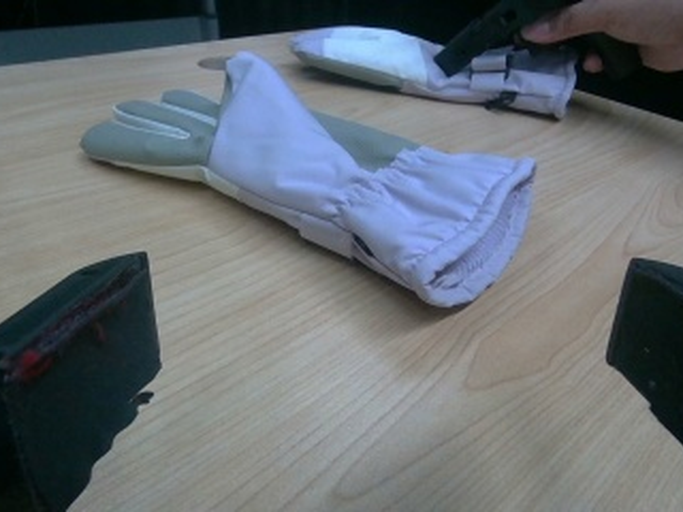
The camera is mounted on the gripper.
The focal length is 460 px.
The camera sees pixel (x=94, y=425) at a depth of 0.070 m.
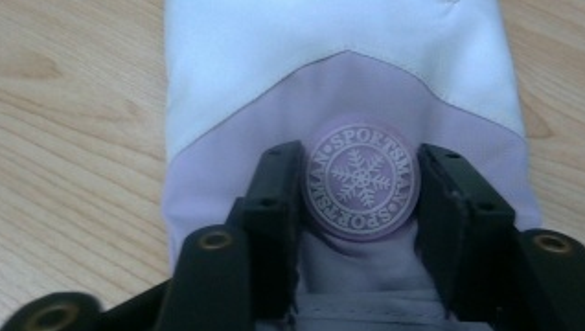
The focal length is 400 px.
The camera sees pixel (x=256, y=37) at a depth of 0.095 m.
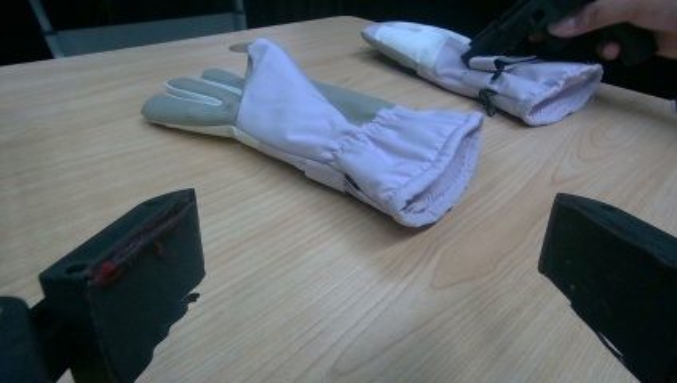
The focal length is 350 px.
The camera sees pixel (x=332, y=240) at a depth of 0.179 m.
